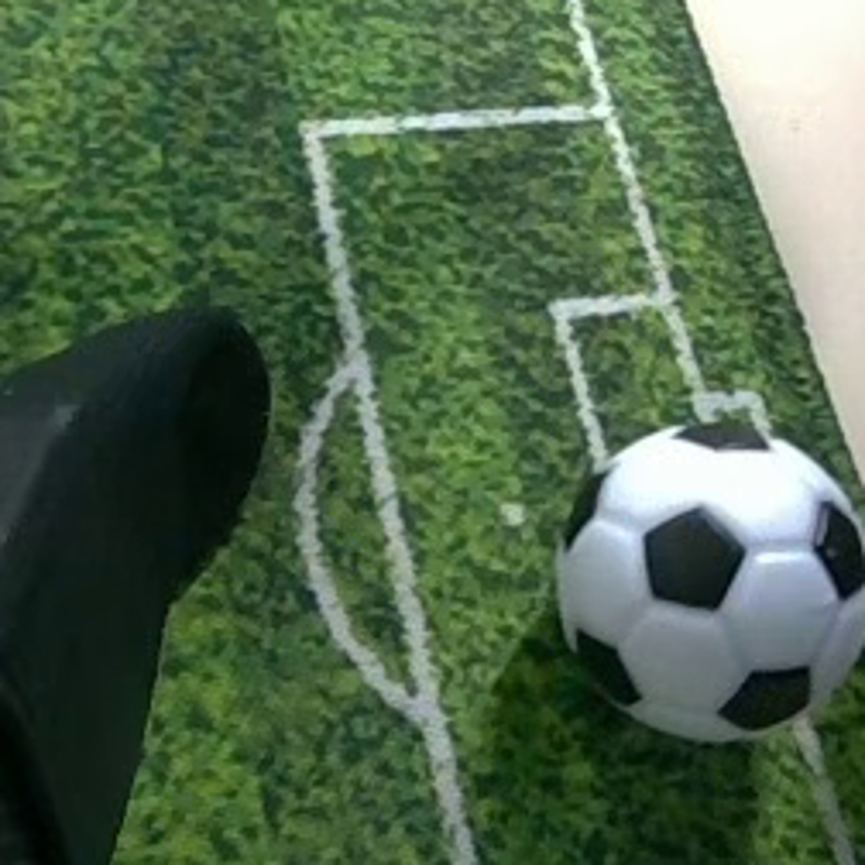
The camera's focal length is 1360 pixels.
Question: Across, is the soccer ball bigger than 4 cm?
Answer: Nope

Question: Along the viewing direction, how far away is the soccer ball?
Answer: Approx. 8.6 cm

